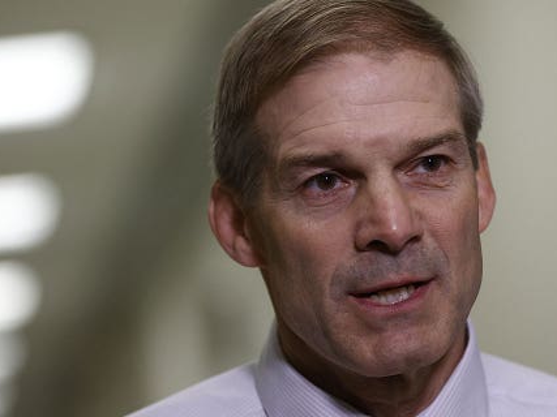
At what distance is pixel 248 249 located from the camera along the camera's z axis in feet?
12.0

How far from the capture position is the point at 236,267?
708 centimetres

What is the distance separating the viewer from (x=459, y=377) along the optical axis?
11.3 feet

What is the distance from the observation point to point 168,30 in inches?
276

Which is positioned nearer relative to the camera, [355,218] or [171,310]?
[355,218]

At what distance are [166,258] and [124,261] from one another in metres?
0.14

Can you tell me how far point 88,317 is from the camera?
7418 mm

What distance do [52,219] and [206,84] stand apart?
27.1 inches

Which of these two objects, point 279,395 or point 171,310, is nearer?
point 279,395

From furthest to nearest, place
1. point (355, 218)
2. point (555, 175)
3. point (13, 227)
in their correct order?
point (13, 227), point (555, 175), point (355, 218)

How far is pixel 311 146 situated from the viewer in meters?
3.25

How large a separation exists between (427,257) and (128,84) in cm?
401

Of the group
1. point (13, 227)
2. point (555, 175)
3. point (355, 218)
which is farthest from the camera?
point (13, 227)

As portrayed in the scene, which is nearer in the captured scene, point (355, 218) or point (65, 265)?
point (355, 218)

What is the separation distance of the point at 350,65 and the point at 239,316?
3.83 m

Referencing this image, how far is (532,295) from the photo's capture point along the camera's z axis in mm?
6203

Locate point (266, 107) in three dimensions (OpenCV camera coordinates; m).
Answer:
(-0.02, -0.16, 3.41)

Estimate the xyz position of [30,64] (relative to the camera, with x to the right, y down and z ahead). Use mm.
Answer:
(-775, -451, 6865)

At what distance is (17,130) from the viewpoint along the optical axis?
23.1ft

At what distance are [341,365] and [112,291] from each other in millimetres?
4140

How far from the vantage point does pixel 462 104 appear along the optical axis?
11.4 feet

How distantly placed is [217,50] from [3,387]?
60.0 inches

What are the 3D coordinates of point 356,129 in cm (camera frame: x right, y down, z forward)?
(11, -11, 317)
